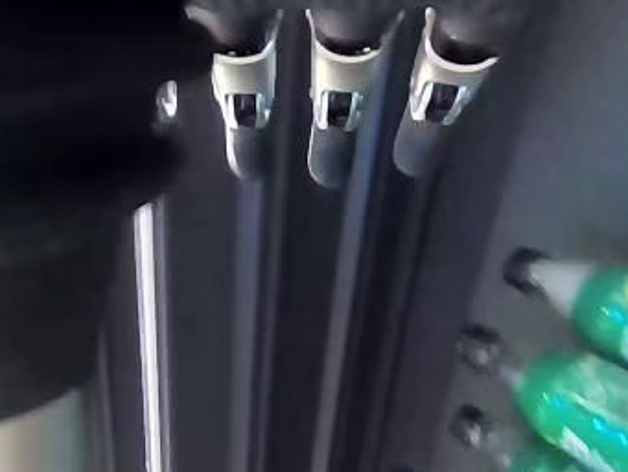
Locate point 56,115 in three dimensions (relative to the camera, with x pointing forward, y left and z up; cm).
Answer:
(5.5, 2.6, 1.2)

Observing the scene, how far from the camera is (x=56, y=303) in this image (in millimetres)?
66

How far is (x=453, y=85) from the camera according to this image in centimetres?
13.7

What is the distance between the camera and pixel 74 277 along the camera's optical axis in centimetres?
6.6

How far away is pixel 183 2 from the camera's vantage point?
6.1 cm

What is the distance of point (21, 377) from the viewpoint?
6.8 centimetres

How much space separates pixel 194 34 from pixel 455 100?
98 millimetres

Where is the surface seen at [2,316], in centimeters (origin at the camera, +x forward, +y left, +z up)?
(6.2, 3.7, -0.9)

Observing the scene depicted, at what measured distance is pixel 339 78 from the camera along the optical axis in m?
0.153

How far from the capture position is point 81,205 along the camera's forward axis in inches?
2.38

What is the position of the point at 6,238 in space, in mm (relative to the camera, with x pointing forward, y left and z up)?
(56, 33, 0)

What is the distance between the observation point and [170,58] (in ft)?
0.200

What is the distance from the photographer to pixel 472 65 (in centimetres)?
12.6
